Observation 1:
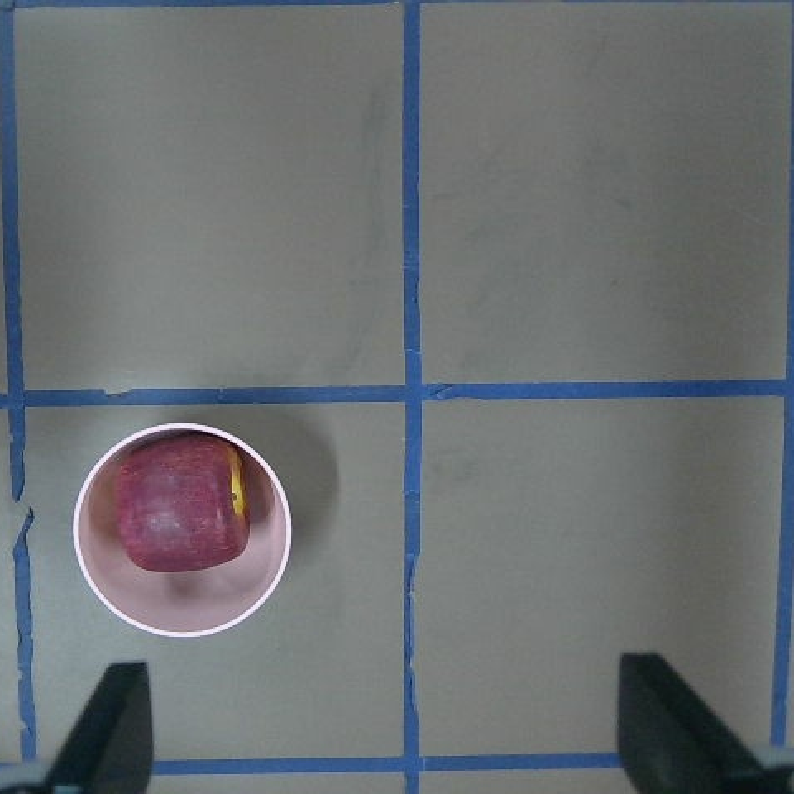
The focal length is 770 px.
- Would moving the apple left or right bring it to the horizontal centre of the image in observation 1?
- Right.
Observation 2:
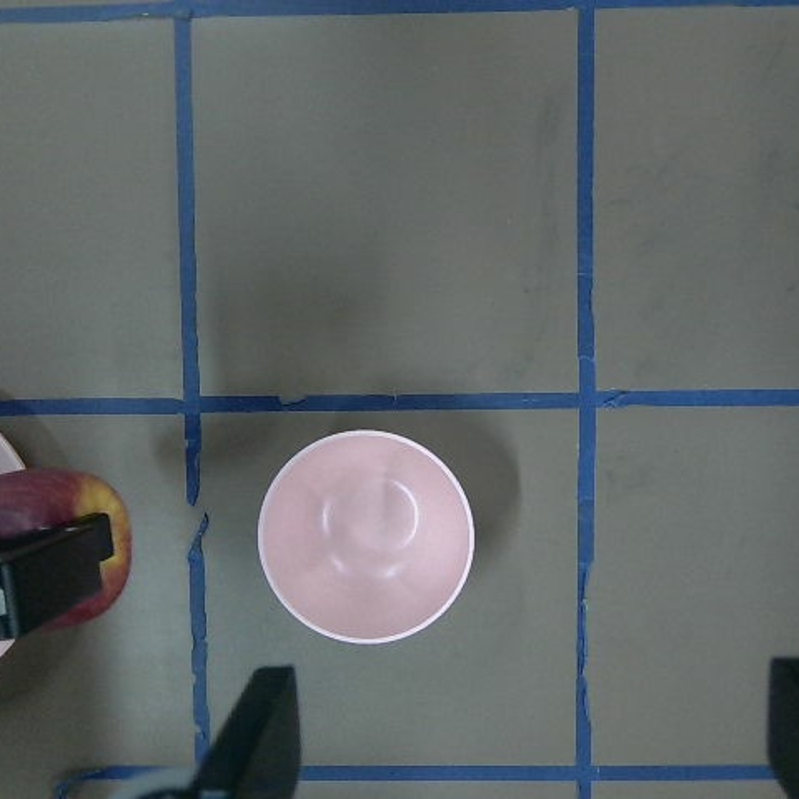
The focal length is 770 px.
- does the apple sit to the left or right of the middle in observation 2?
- Left.
